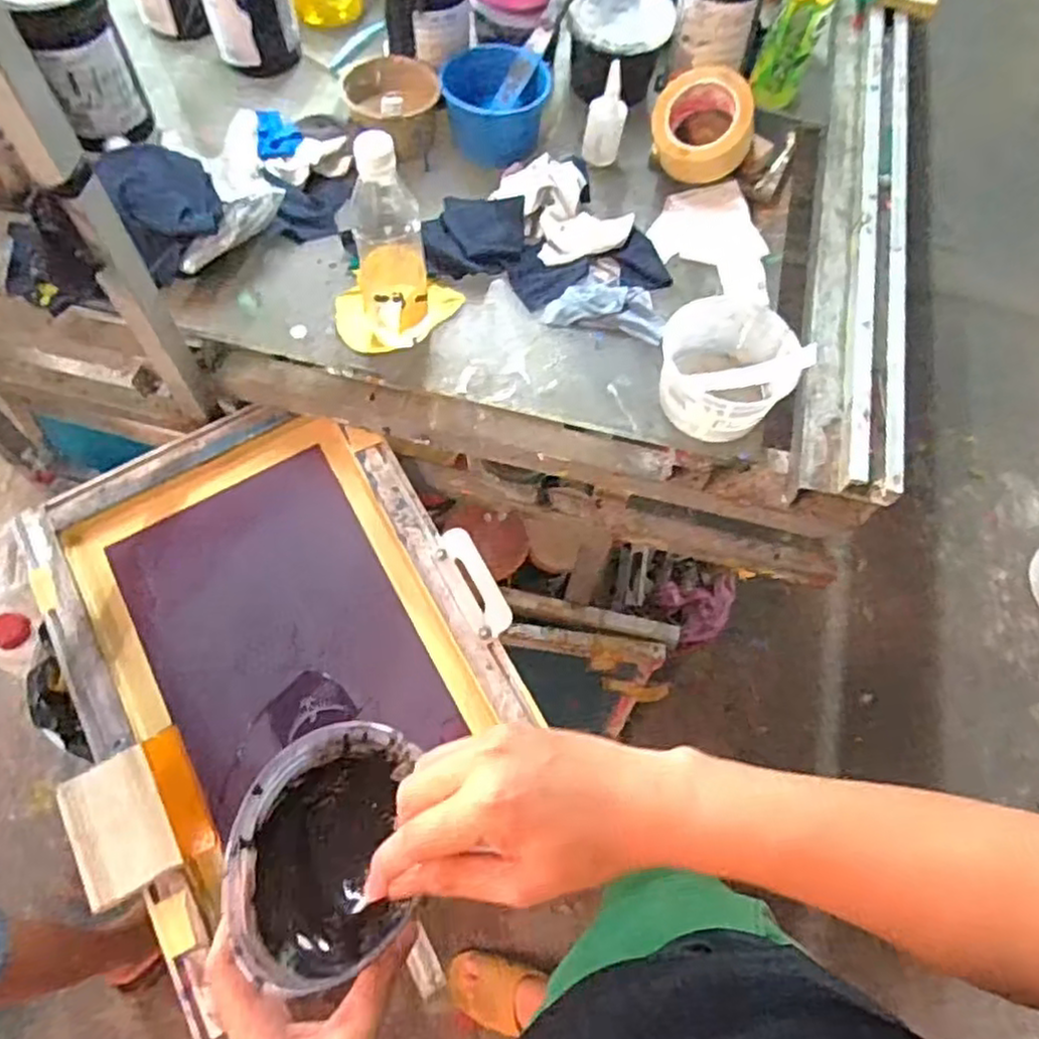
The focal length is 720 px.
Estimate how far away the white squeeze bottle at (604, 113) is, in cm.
85.5
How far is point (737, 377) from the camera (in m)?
0.662
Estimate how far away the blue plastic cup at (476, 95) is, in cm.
86.1
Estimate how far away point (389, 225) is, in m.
0.646
